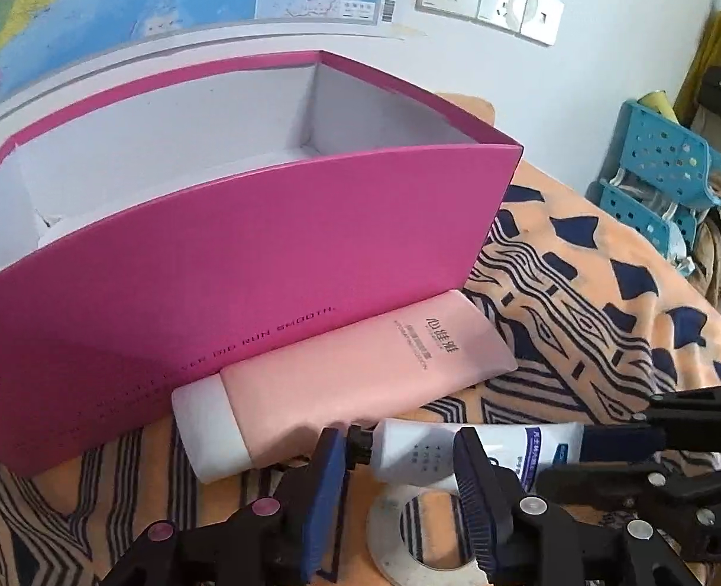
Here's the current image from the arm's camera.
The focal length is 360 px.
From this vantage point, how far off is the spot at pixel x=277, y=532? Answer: Roughly 2.5 inches
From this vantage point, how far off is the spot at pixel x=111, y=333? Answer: Roughly 4.0 inches
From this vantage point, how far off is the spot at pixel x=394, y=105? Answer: Roughly 8.8 inches
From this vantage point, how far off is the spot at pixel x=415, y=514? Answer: Roughly 4.9 inches
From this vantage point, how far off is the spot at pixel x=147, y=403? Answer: Roughly 5.3 inches
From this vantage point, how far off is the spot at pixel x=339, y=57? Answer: Roughly 10.3 inches
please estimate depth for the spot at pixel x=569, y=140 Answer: Roughly 22.6 inches
